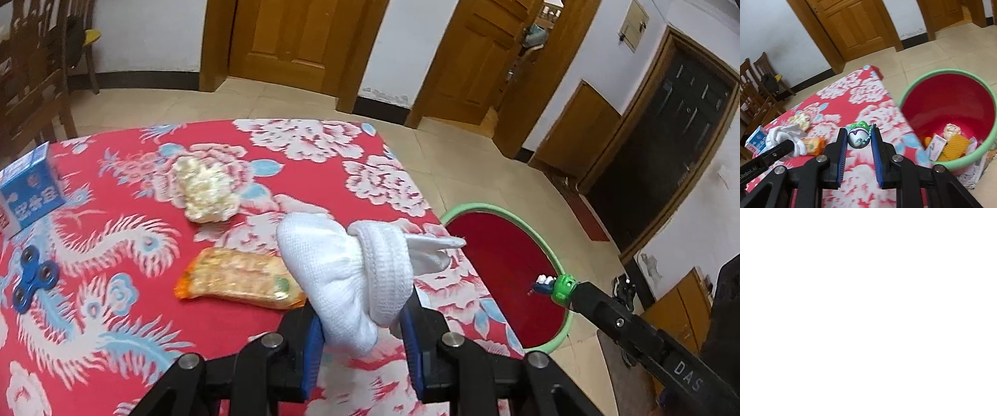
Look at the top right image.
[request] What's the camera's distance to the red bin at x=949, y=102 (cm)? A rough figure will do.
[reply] Roughly 38 centimeters.
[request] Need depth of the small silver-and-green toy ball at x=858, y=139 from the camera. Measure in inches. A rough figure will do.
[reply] Roughly 5 inches.
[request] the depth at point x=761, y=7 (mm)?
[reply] Roughly 1143 millimeters.
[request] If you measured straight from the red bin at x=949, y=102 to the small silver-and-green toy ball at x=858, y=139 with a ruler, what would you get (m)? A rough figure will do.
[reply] Roughly 0.37 meters.
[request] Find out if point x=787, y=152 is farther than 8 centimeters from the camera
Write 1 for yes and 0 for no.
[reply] 1
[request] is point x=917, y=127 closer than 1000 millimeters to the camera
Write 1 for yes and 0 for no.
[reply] 1
